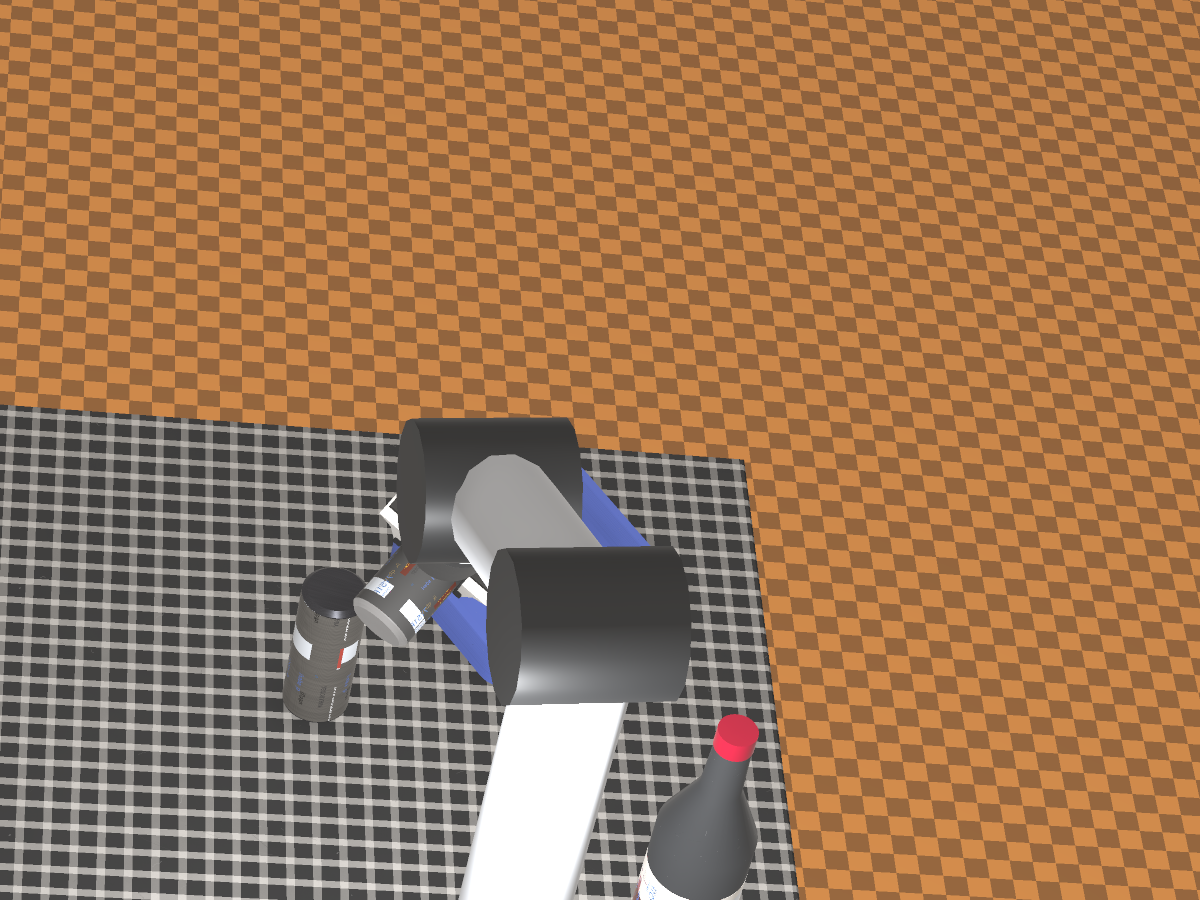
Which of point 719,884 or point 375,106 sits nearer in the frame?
point 719,884

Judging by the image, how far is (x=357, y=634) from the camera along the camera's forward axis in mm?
3146

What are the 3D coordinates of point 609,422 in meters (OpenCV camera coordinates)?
(0.011, -0.033, 4.816)

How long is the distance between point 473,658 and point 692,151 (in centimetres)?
199.7

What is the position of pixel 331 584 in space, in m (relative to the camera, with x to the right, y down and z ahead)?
(-0.208, 0.104, 3.134)

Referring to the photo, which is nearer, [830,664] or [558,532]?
[558,532]

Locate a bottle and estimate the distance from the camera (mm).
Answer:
[706,826], 2923 mm

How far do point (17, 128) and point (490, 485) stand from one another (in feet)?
7.674

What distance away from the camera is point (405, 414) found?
4.766 meters

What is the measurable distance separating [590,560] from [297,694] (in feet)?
2.091

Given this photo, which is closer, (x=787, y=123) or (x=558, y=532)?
(x=558, y=532)

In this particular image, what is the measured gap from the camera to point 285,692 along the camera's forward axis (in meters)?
3.205

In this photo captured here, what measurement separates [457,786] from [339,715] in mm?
111

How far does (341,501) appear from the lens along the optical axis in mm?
3382

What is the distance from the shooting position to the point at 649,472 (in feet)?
11.380

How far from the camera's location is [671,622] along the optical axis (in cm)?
259.8

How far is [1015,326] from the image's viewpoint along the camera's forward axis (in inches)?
199.23

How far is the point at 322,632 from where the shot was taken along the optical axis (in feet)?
10.267
